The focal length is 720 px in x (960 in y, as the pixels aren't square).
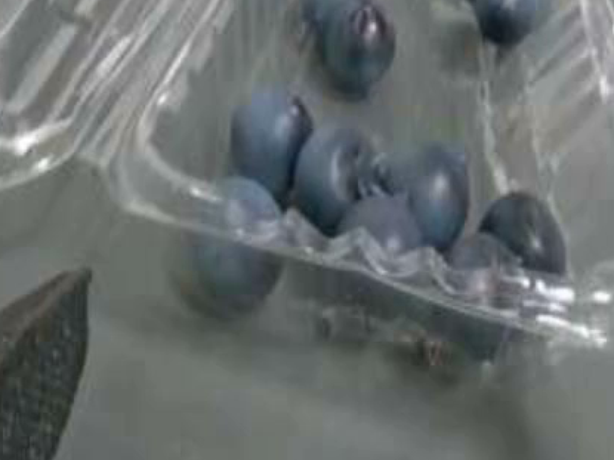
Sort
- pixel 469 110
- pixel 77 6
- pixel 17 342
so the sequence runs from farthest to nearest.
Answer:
pixel 469 110
pixel 77 6
pixel 17 342

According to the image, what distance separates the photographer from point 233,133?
0.549 feet

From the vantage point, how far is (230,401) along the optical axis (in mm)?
136

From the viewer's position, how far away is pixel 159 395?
0.133 meters

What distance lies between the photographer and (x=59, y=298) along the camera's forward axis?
10.4 cm

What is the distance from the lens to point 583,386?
159 mm

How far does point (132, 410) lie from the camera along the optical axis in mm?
130

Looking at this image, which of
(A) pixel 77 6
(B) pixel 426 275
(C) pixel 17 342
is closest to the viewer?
(C) pixel 17 342

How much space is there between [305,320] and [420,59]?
104mm

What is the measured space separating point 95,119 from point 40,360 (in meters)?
0.047

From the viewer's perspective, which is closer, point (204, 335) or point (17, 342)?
point (17, 342)

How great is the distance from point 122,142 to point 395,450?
0.067 meters

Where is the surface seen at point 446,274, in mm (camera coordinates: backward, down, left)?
(-131, 6, -26)

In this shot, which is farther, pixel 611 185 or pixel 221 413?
pixel 611 185

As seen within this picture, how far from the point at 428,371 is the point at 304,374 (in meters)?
0.027

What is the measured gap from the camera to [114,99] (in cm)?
13.9

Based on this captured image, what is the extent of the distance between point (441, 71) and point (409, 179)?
0.085 m

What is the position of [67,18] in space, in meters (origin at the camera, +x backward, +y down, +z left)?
(-0.152, -0.033, 0.050)

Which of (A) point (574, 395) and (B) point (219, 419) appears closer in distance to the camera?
(B) point (219, 419)

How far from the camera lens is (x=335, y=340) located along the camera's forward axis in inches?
5.93

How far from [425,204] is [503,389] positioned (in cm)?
3.5

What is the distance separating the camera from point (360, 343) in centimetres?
15.2

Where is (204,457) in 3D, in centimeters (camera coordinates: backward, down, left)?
(-12.7, 3.1, 1.8)
